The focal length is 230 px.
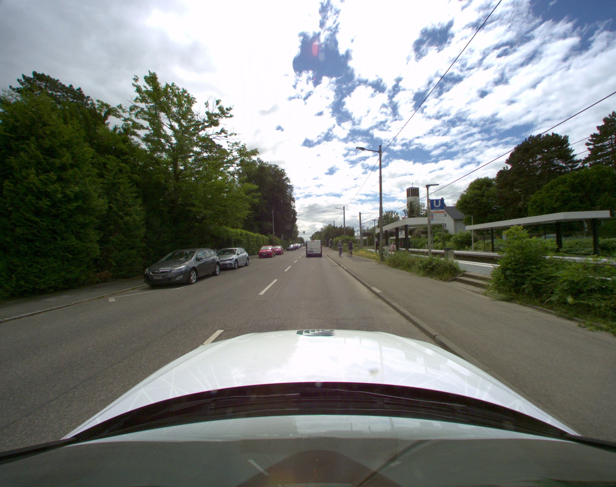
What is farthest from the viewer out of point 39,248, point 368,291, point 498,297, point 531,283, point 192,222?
point 192,222

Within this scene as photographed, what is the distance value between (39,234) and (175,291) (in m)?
4.69

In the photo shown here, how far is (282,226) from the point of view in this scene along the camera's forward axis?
77.7 metres

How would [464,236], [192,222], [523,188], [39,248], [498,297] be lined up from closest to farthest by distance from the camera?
[498,297] < [39,248] < [192,222] < [464,236] < [523,188]

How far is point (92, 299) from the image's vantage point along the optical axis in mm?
7399

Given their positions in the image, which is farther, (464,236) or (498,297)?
(464,236)

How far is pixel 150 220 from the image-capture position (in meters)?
13.0

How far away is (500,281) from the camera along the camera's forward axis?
613cm

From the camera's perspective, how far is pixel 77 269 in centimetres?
902

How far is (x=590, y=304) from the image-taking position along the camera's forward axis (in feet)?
13.9

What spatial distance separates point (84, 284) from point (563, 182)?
43802mm

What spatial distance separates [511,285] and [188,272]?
10643 mm

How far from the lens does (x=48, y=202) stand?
25.0ft

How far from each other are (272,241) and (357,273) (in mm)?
41080

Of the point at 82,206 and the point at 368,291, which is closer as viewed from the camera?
the point at 368,291

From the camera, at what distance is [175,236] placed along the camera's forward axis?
579 inches

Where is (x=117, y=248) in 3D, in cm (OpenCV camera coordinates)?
(-924, 30, 1091)

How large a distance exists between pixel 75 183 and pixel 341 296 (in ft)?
34.6

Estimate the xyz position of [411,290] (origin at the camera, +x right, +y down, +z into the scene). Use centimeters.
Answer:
(303, 144, 702)

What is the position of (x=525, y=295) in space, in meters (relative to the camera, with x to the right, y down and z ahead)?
(5.12, 1.25, 5.53)

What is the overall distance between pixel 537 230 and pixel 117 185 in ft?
165

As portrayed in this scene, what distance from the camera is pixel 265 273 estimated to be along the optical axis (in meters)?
12.6

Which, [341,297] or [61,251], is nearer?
[341,297]
